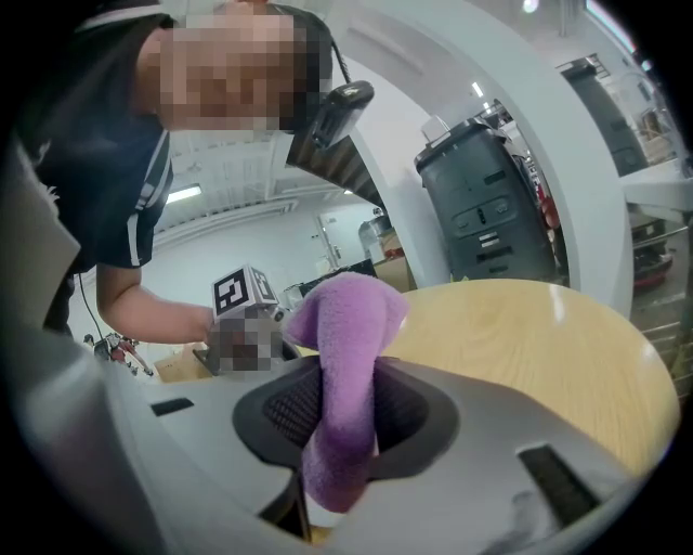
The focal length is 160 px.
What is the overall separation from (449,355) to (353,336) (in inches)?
5.76

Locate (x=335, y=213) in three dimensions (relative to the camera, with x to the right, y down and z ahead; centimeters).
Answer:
(-26.2, -155.3, 391.3)

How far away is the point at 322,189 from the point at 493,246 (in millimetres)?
3191

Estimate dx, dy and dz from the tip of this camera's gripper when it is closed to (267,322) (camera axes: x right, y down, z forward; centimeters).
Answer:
(-10.2, 1.2, 10.7)

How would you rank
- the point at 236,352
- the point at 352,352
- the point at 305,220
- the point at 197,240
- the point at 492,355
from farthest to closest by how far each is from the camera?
the point at 305,220 → the point at 197,240 → the point at 236,352 → the point at 492,355 → the point at 352,352

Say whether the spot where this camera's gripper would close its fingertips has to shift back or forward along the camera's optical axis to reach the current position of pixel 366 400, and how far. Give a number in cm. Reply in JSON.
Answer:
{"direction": "back", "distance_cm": 2.1}

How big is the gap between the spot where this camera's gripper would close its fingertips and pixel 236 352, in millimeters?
157

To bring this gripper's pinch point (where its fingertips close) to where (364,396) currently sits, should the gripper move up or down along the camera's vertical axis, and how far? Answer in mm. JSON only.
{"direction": "down", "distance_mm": 19}

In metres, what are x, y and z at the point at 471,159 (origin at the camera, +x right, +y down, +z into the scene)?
(0.619, -0.572, 0.592)

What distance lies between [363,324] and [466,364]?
0.453ft

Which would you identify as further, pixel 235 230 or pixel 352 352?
pixel 235 230

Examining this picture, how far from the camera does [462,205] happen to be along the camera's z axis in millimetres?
720

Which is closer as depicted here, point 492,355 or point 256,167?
point 492,355

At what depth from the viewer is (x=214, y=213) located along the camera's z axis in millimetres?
2620

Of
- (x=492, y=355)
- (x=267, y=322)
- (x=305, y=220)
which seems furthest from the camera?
(x=305, y=220)

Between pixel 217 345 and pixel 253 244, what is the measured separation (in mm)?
3322

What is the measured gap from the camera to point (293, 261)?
329.2cm

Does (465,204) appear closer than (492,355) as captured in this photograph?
No

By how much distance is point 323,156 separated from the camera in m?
2.08

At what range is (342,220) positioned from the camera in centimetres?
397.5

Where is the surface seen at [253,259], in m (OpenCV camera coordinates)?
(-1.771, -0.314, 2.934)

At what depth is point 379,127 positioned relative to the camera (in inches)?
40.50

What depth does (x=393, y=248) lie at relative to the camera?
1.57m

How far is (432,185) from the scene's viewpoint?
83.2 cm

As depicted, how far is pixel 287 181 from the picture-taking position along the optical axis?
8.124 ft

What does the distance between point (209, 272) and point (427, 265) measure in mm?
3385

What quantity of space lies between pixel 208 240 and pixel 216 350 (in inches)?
138.21
